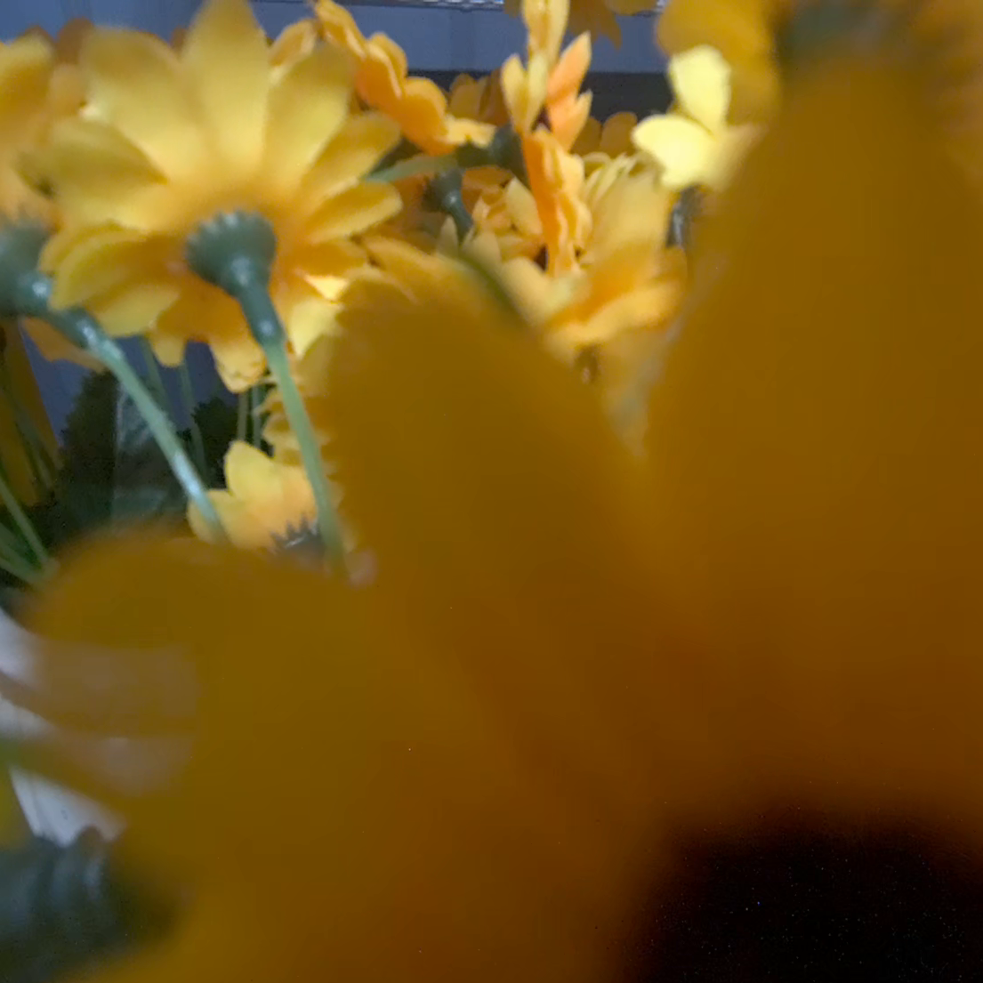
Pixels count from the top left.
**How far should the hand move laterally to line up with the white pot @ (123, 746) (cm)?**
left by 3.9 cm

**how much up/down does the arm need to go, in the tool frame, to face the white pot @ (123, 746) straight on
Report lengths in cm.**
up by 3.5 cm

